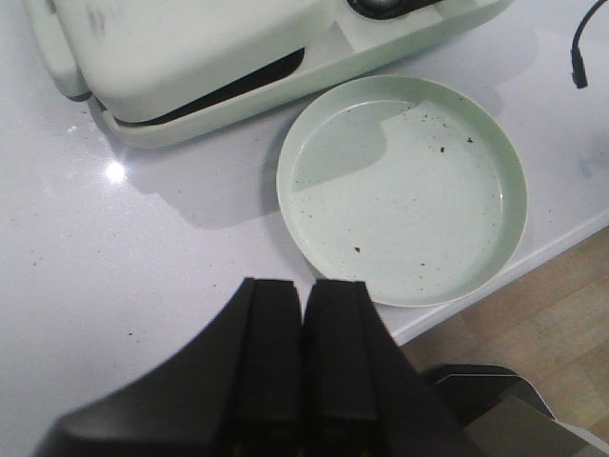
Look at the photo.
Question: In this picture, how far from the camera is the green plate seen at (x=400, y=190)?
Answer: about 0.367 metres

